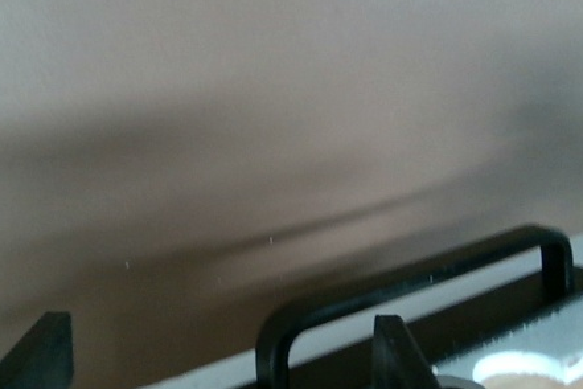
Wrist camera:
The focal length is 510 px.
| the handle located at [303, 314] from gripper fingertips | 5.6 cm |
